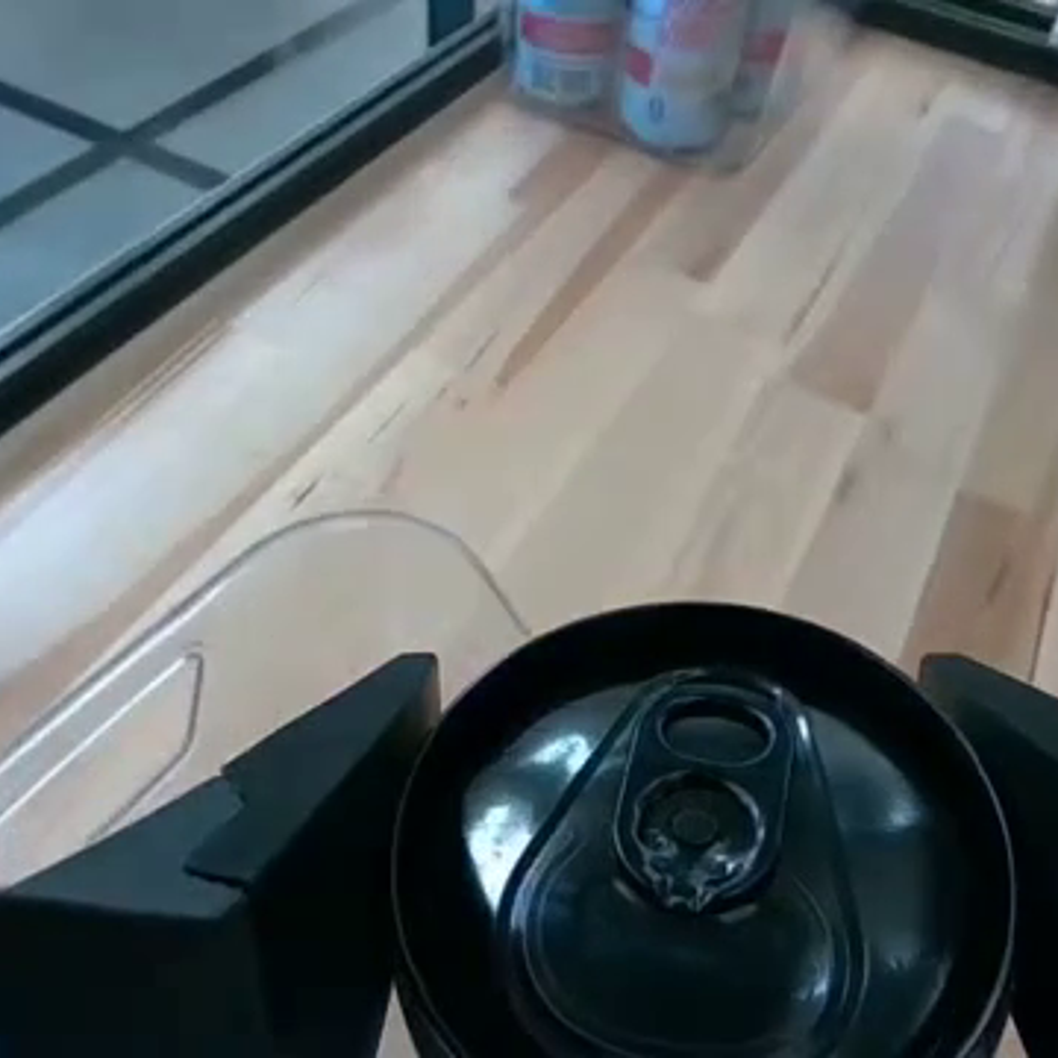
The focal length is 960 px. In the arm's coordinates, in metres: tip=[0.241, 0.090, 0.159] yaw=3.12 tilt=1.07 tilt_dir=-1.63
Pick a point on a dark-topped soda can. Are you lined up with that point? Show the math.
Dark-topped soda can: at (692, 839)
Going straight down, the gripper lands at: (697, 703)
Gap right in the image ≈ -0.004 m
Gap up in the image ≈ -0.023 m
Image right, in the arm's axes = (cos(yaw), sin(yaw)) = (cos(3.12), sin(3.12)) = (-1.000, 0.022)
Image up, in the arm's axes = (-sin(yaw), cos(yaw)) = (-0.022, -1.000)
Move = gap right × image right + gap up × image up = -0.004 × (-1.000, 0.022) + (-0.023) × (-0.022, -1.000) = (0.005, 0.023) m
New position = tip + move = (0.241, 0.090) + (0.005, 0.023) = (0.246, 0.113) m
Length of the move = √(0.005² + 0.023²) = 0.024 m
Lined up (within 0.02 m)? 0.024 ≥ 0.02, so no
